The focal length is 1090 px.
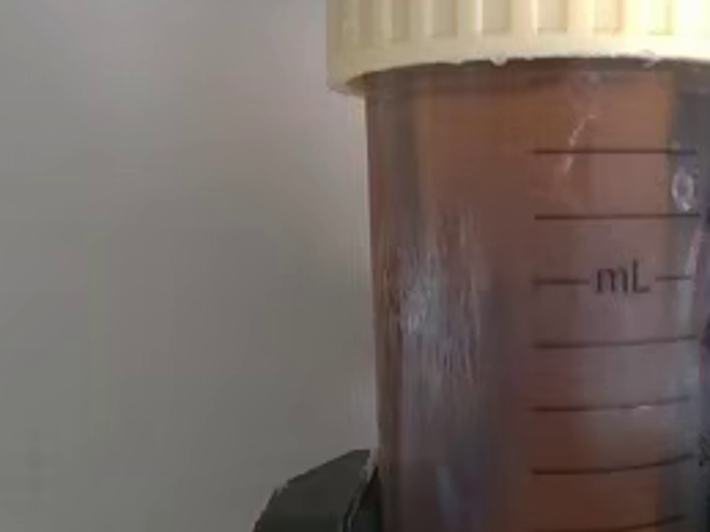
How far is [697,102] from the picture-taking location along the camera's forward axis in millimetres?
77

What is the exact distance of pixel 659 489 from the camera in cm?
7.7

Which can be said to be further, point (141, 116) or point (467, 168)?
point (141, 116)

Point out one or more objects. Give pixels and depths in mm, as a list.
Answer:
- brown tube (544, 516): 76 mm

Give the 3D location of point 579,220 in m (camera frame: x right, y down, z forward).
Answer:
(0.016, -0.003, 0.074)

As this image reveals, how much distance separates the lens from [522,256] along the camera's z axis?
7.5 cm

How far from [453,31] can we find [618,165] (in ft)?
0.05

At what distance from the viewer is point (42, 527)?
11.2 cm

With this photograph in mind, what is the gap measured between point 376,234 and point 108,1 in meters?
0.05

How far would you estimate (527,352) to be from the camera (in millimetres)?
75

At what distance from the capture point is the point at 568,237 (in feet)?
0.24

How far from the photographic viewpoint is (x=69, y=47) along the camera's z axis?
11.4 cm

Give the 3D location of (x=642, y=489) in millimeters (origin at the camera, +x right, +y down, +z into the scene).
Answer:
(21, 16, 76)

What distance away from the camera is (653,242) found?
0.247 feet
